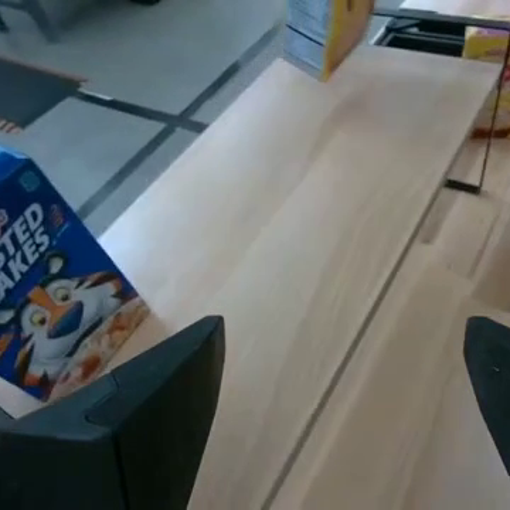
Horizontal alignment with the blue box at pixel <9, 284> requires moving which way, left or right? Left
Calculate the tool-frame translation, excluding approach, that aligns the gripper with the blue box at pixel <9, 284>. Left: 137 millimetres, down: 20 millimetres
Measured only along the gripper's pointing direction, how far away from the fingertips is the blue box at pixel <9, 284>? ~80 millimetres
